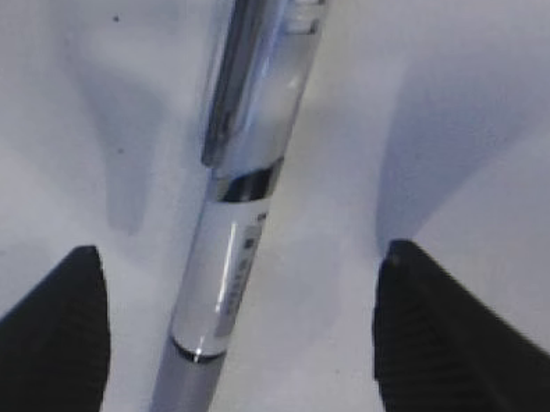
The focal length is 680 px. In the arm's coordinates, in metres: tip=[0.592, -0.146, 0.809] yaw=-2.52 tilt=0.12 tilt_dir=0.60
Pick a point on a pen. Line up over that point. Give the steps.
Pen: pixel (261, 148)
Going straight down, the gripper lands at: (237, 249)
Offset right in the image ≈ 0.003 m
Offset up in the image ≈ 0.020 m
Image right, in the arm's axes = (cos(yaw), sin(yaw)) = (cos(-2.52), sin(-2.52)) = (-0.813, -0.582)
Image up, in the arm's axes = (-sin(yaw), cos(yaw)) = (0.582, -0.813)
Move = offset right * image right + offset up * image up = 0.003 * (-0.813, -0.582) + 0.020 * (0.582, -0.813) = (0.009, -0.018) m
New position = tip + move = (0.592, -0.146) + (0.009, -0.018) = (0.601, -0.164) m
Length of the move = sqrt(0.009^2 + (-0.018)^2) = 0.02012 m
Lined up before the move (within 0.02 m)? 0.02012 >= 0.02, so no
